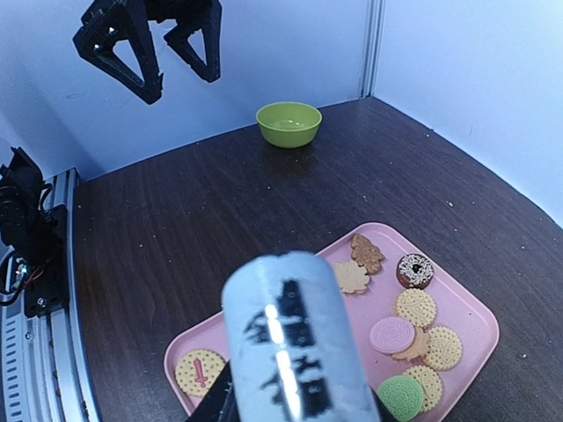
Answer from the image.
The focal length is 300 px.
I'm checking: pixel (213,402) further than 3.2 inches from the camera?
No.
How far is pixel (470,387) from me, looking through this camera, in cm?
22.3
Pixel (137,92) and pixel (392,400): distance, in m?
0.325
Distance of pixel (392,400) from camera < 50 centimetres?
Yes.
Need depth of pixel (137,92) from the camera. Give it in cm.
19.2
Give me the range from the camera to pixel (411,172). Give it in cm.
47.3
